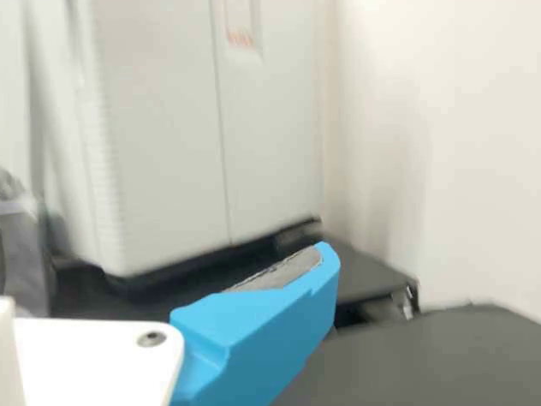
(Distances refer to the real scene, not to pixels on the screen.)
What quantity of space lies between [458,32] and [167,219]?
0.359 meters

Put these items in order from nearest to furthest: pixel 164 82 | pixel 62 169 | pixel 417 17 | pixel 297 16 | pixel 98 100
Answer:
pixel 98 100 < pixel 164 82 < pixel 62 169 < pixel 417 17 < pixel 297 16

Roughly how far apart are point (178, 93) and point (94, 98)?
7.5cm

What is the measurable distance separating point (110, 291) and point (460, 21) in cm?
46.9

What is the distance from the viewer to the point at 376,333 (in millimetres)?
269

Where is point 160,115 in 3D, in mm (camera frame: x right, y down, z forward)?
(-103, -82, 351)

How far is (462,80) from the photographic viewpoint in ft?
1.307

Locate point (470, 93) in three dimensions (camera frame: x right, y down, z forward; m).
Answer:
(0.209, -0.115, 0.393)

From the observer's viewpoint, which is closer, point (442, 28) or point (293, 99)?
point (442, 28)

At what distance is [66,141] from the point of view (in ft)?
1.208

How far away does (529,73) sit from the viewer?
1.146ft

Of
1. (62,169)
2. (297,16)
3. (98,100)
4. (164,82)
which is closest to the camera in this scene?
(98,100)

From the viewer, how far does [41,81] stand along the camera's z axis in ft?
1.259

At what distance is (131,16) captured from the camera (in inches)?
12.83

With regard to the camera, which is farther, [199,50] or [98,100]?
[199,50]

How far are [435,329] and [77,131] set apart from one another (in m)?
0.344

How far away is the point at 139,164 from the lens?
340 mm

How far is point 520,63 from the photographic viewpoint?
35.5 centimetres

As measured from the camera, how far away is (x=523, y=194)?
0.366 meters

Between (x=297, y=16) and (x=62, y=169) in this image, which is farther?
(x=297, y=16)

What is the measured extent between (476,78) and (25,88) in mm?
481

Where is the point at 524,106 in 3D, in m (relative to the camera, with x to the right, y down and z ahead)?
(0.241, -0.092, 0.356)

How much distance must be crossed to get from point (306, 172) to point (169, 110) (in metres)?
0.228
